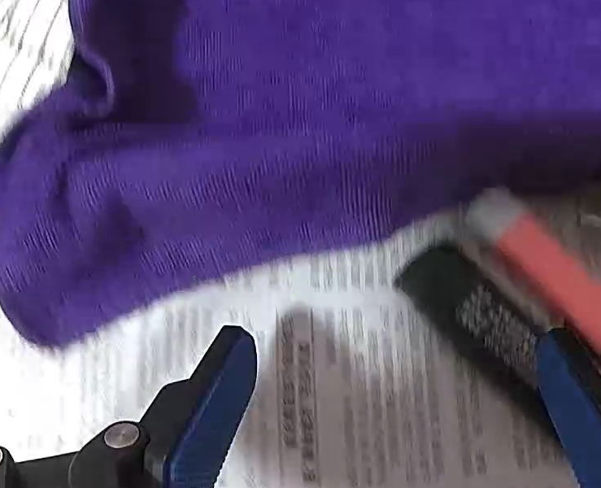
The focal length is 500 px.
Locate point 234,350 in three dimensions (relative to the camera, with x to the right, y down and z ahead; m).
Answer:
(-0.015, 0.023, 0.108)

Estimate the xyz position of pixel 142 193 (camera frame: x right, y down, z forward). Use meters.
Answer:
(-0.041, -0.012, 0.123)

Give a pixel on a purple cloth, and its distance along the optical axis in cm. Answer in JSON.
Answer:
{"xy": [324, 49], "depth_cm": 17.2}

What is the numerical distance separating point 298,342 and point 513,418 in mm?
66

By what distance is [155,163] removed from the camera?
121mm

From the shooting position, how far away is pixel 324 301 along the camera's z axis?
14.5 centimetres

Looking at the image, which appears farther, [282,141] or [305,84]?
[305,84]

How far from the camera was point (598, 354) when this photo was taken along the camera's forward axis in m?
0.124

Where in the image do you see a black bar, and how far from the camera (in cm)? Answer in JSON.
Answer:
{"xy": [479, 317], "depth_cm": 12.8}

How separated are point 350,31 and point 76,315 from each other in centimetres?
13.8

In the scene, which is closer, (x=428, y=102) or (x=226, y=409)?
(x=226, y=409)

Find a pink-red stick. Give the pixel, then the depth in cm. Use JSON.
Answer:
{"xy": [568, 293], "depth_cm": 12.9}

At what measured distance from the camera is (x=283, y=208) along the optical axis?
0.432 ft

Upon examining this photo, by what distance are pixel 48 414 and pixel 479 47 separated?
197mm

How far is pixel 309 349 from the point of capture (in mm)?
140

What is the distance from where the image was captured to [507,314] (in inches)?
5.05

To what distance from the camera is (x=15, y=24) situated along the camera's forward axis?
202 millimetres

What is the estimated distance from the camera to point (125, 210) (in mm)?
126

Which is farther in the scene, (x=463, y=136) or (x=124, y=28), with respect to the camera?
(x=124, y=28)

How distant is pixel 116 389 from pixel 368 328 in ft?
0.254
